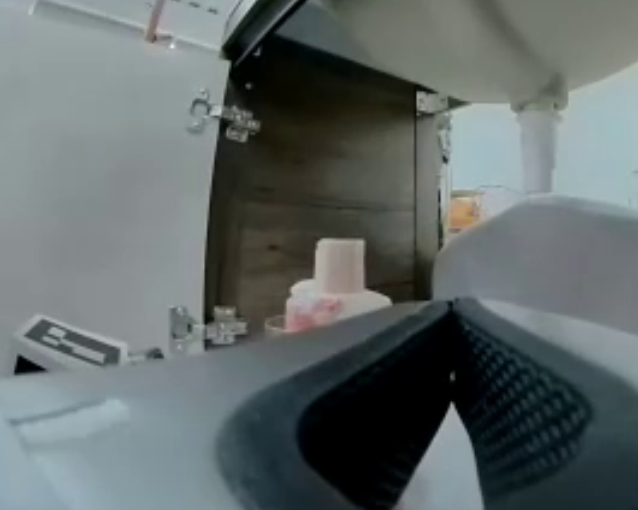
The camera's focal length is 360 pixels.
distance from the surface at [506, 289] to the surface at [266, 224]?
Answer: 0.351 m
Given the surface at [280, 217] and the surface at [506, 289], return the one closer to the camera.
Answer: the surface at [506, 289]
Which one is farther, camera-wise: the surface at [266, 224] or the surface at [489, 140]?
Answer: the surface at [489, 140]
How far does the surface at [266, 32] lie from the point of view of this shot?
Answer: 0.384 m
How far back from the lens is the surface at [456, 138]?
Answer: 3.631 m
Let me know the depth of the surface at [186, 289].
Answer: 0.530 m
